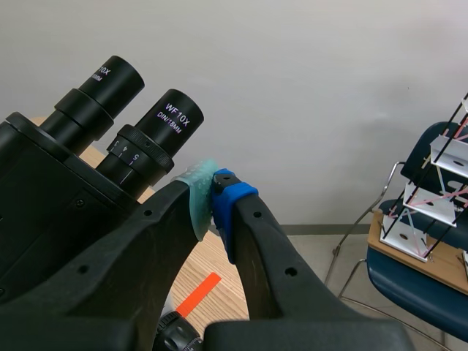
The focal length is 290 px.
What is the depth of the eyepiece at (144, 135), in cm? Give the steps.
True size ~ 2.9 cm
Opposite edges: (128, 125), (173, 155)
Size in the image = sqrt((173 - 128)**2 + (155 - 125)**2) = 54 px
Depth = focal length * true size / size in the image = 290 * 2.9 / 54 = 15.6 cm
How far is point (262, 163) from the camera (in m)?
1.24
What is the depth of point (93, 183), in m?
0.14
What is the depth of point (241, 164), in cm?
123.4
